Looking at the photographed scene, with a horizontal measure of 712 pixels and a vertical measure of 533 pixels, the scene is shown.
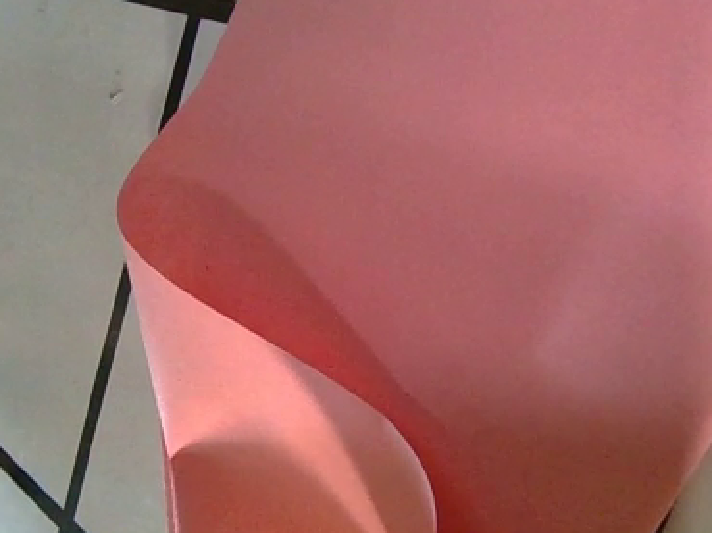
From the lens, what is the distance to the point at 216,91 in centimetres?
12.9

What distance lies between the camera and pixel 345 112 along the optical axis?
0.356ft

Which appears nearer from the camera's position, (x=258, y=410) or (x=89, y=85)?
(x=258, y=410)

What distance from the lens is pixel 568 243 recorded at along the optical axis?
0.09 meters

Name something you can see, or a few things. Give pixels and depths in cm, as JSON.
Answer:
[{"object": "sheet", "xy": [574, 139], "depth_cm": 8.6}]

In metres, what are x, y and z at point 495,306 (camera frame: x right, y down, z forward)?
(0.017, 0.005, 0.090)

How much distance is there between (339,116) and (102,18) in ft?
0.23

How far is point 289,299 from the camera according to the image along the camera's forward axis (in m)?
0.11

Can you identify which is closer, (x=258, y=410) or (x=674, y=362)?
(x=674, y=362)

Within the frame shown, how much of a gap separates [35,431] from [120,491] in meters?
0.03

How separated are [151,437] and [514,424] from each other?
73 mm

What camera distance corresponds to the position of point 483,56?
0.10m

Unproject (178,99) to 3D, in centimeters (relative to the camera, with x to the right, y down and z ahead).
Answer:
(-3.0, -2.9, 13.6)

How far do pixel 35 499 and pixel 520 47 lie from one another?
130 millimetres

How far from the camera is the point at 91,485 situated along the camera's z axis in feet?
0.48

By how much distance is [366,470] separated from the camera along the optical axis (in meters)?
0.10

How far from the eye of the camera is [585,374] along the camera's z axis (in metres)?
0.08

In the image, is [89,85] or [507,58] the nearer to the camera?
[507,58]
